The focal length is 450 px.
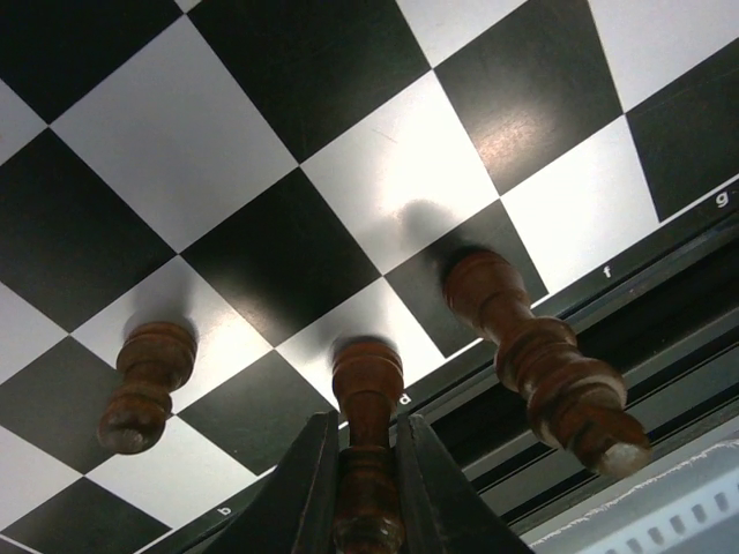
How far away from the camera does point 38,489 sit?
0.117 metres

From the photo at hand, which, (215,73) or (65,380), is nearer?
(215,73)

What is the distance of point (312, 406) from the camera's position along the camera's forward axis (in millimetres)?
119

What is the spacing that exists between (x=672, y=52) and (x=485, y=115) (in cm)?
4.1

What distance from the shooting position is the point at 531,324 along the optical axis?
0.081 meters

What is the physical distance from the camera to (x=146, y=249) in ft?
0.304

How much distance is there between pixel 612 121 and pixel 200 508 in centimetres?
14.7

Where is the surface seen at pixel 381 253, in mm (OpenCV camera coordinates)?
(4, -6, 102)

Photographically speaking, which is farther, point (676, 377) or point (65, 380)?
point (676, 377)

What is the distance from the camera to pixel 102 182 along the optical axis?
0.280 feet

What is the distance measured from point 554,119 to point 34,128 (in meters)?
0.100

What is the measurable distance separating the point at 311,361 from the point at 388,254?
3.4cm

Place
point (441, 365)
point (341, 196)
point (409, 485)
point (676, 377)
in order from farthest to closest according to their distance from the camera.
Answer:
point (676, 377), point (441, 365), point (341, 196), point (409, 485)

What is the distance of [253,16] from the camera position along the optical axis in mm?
77

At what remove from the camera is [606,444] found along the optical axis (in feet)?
0.203

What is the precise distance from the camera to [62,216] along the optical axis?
0.285 feet

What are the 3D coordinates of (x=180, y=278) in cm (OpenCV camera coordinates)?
(-4.0, 0.0, 9.7)
